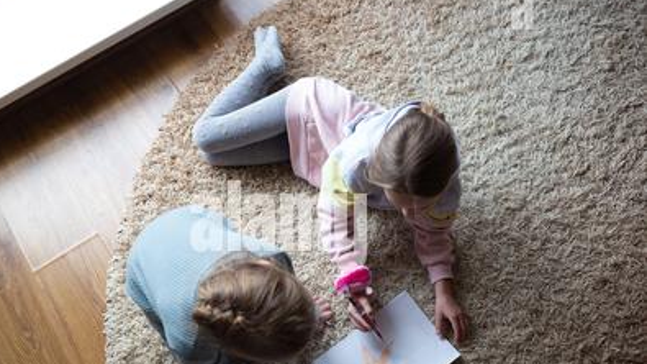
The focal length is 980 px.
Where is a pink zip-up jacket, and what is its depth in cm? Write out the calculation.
Location: (343, 177)
Edges: (295, 82), (433, 282)
Span in pixels = √((433 - 295)² + (282 - 82)²) = 243 px
True span ≈ 43.8 cm
Depth = focal length · true span / span in pixels = 980 · 43.8 / 243 = 176.6 cm
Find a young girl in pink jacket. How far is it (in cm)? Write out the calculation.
Location: (348, 168)
Edges: (239, 76), (466, 315)
Span in pixels = √((466 - 239)² + (315 - 76)²) = 330 px
True span ≈ 59.3 cm
Depth = focal length · true span / span in pixels = 980 · 59.3 / 330 = 176.1 cm
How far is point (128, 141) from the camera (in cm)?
194.8
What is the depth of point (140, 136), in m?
1.949
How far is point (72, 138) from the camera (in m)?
1.958
